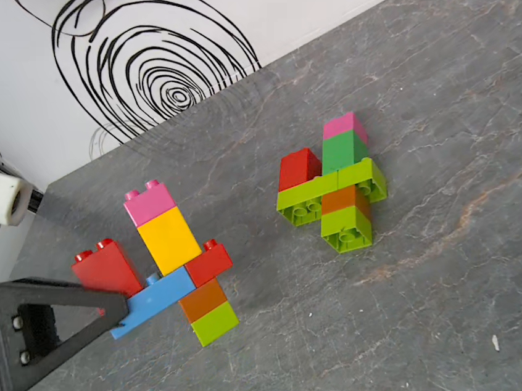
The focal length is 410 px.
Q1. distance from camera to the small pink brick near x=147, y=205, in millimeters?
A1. 306 millimeters

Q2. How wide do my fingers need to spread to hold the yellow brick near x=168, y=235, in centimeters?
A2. 3.2 centimeters

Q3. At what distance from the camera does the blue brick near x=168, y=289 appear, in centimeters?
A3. 29.8 centimeters

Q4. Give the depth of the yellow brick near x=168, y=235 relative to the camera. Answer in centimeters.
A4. 30.4 centimeters

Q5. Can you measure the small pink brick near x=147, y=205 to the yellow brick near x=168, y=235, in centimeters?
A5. 2.7 centimeters

